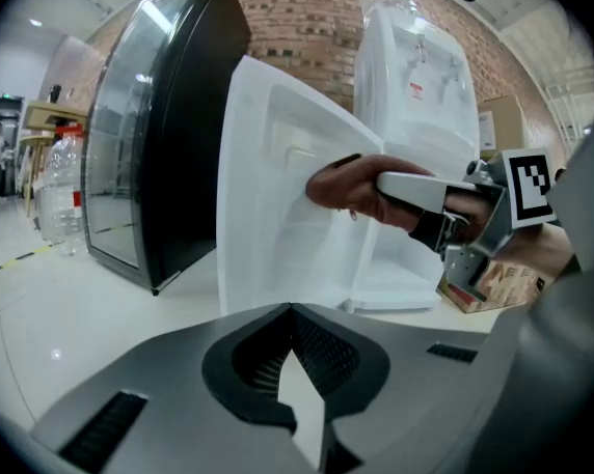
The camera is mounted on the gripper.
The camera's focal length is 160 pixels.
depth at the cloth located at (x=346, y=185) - 17.5 cm
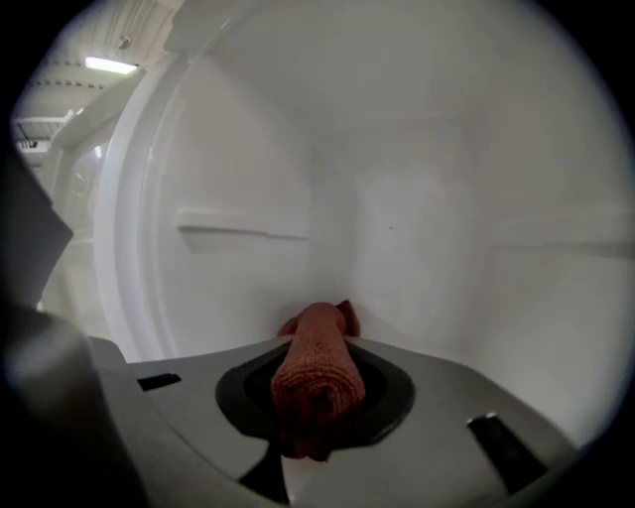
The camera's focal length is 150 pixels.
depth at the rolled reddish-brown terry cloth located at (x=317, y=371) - 4.8 cm
